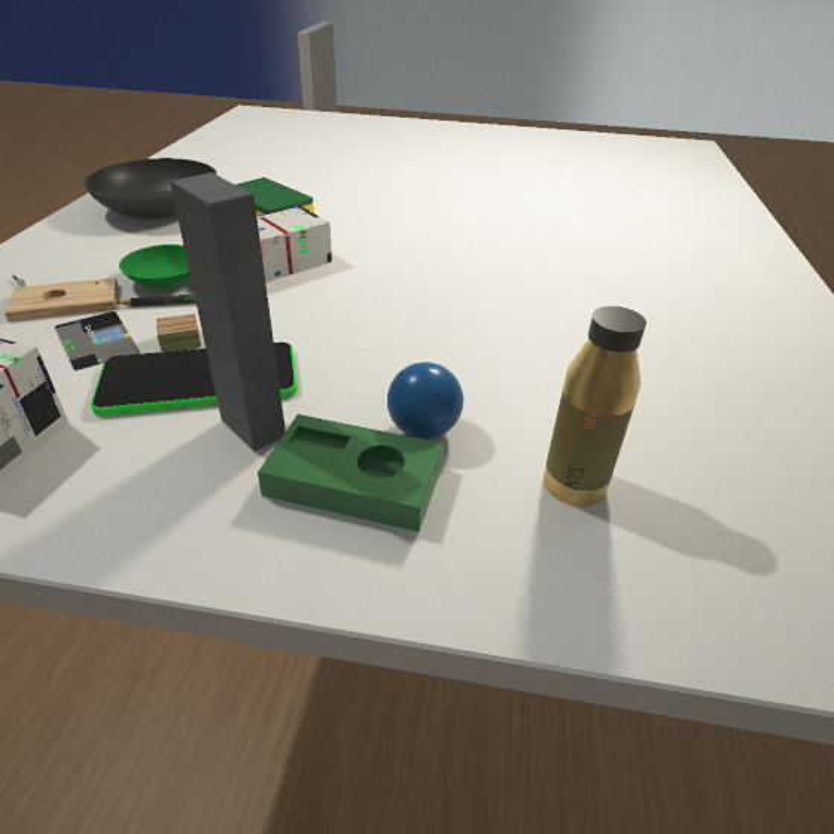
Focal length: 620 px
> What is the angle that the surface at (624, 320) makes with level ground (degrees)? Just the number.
0
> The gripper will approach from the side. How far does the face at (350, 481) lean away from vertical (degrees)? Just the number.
90
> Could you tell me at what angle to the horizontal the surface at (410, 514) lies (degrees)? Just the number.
89
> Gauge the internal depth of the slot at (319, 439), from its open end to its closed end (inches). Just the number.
0.2
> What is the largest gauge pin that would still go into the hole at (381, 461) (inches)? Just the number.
1.3
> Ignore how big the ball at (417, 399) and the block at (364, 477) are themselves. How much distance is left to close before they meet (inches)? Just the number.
0.3
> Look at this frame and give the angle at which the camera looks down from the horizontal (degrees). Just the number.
39
